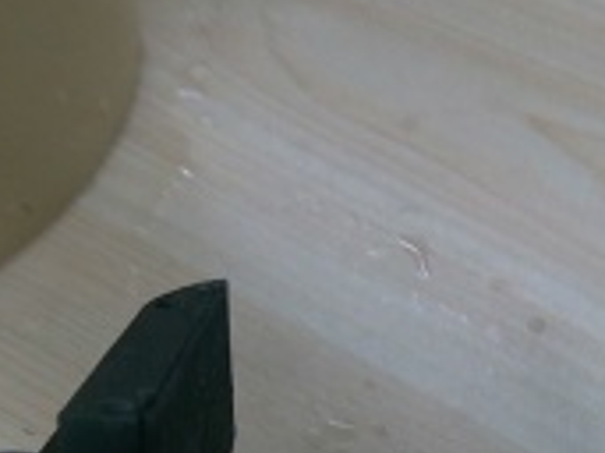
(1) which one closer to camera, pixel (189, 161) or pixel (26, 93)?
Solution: pixel (26, 93)
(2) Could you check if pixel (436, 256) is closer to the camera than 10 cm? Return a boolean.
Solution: false
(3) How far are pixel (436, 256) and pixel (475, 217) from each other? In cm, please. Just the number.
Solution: 1.3
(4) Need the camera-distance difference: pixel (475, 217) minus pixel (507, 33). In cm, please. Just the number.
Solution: -2.8
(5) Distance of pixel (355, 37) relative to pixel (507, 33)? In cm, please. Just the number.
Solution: 3.7
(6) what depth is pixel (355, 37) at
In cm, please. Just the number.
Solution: 18.6
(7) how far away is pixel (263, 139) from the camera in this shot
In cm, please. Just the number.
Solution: 16.9
